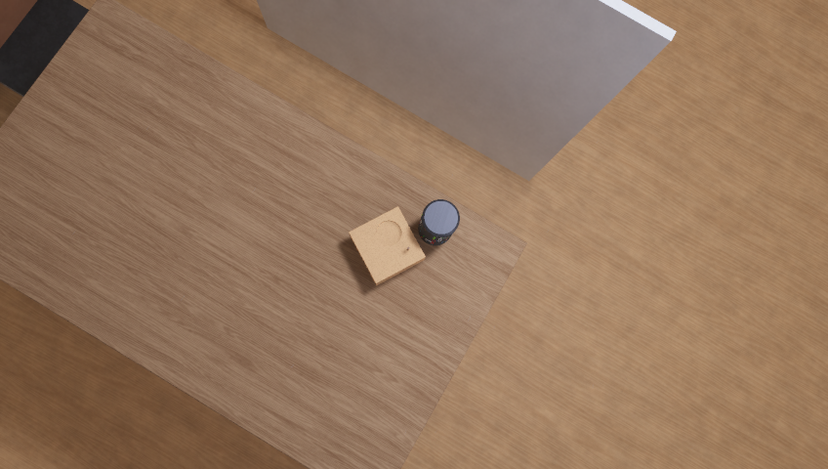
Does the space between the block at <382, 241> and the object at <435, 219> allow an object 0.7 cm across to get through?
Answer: yes
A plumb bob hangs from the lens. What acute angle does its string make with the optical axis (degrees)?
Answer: 9°
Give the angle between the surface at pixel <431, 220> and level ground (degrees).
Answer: 1°
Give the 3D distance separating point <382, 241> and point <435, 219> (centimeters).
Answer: 11.8 cm
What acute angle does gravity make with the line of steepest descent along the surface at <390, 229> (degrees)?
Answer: 90°
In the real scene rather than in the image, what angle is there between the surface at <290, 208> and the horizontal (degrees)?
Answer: 0°
